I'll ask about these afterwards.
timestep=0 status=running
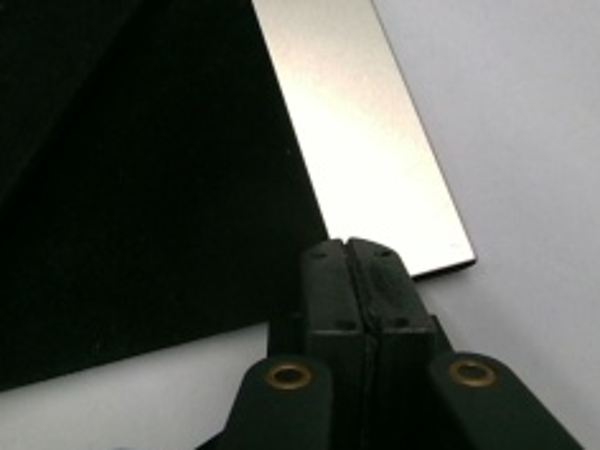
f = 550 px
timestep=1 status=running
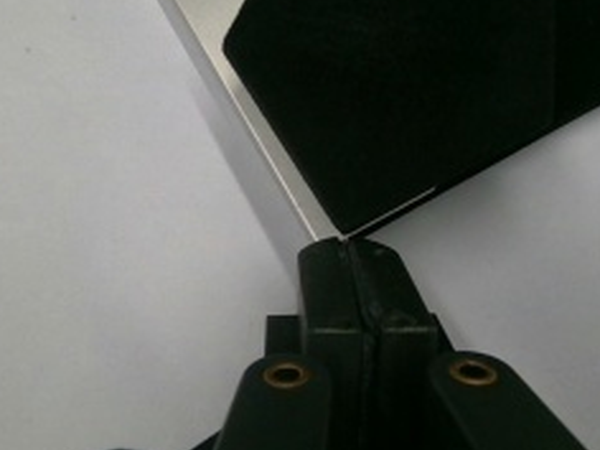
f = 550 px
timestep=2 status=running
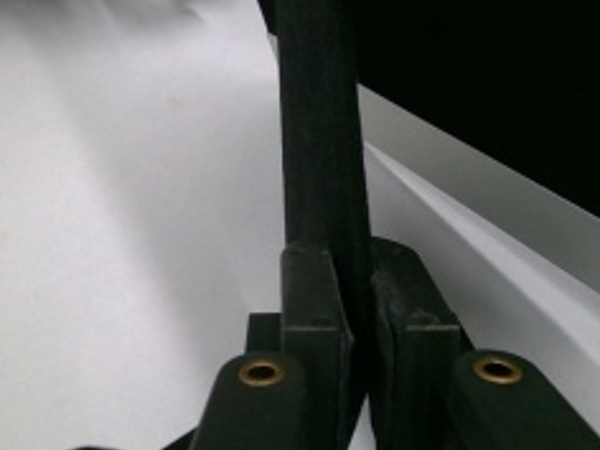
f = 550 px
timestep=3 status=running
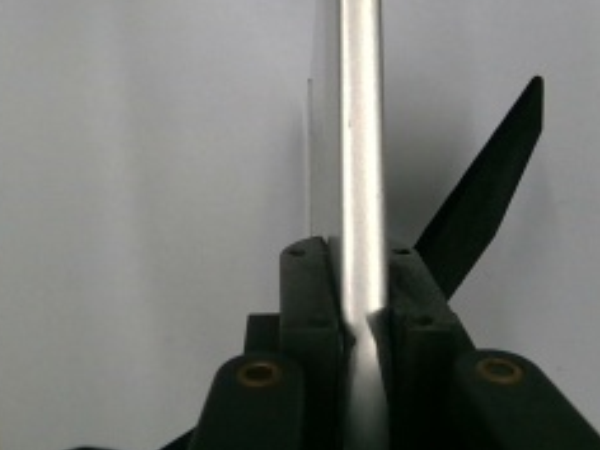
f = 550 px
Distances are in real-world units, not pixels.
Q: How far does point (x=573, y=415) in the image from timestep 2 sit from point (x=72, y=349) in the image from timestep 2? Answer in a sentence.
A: From point (x=72, y=349) in the image from timestep 2 to point (x=573, y=415) in the image from timestep 2 it is 16 centimetres.
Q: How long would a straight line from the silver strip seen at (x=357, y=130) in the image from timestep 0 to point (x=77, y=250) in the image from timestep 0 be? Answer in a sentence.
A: Point (x=77, y=250) in the image from timestep 0 lies at a distance from the silver strip seen at (x=357, y=130) in the image from timestep 0 of about 7 centimetres.
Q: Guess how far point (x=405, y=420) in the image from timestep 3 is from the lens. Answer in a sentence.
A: In camera coordinates, point (x=405, y=420) in the image from timestep 3 has a depth of 8 centimetres.
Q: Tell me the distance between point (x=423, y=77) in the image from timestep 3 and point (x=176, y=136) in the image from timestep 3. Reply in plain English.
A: Straight-line distance, point (x=423, y=77) in the image from timestep 3 to point (x=176, y=136) in the image from timestep 3: 12 centimetres.
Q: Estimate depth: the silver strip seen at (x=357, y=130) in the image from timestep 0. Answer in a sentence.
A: The silver strip seen at (x=357, y=130) in the image from timestep 0 is at a depth of 13 centimetres.
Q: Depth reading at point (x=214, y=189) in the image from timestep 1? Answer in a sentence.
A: Measured from the camera, point (x=214, y=189) in the image from timestep 1 is 12 centimetres away.
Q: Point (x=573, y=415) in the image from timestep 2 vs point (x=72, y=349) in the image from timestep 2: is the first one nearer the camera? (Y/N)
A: Y.
